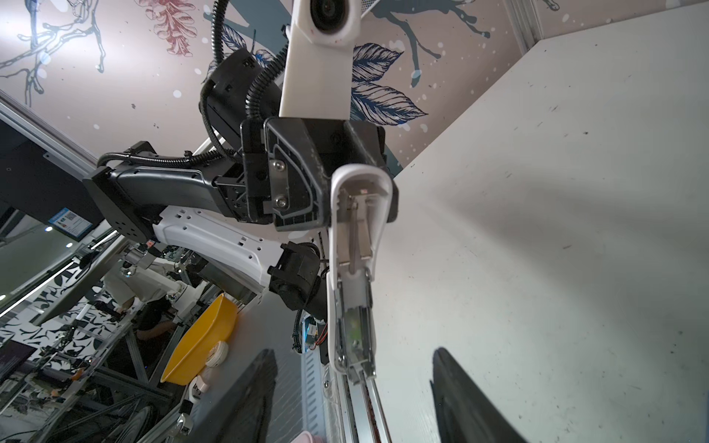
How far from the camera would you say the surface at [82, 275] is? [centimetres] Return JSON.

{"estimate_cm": 65.3}

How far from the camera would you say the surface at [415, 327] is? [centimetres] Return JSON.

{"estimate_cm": 35.1}

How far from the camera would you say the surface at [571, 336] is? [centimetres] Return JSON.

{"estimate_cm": 23.5}

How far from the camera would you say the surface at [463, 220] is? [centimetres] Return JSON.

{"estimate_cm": 41.5}

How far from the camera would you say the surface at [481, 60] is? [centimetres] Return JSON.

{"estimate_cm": 67.9}

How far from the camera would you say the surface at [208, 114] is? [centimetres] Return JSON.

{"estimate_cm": 22.1}

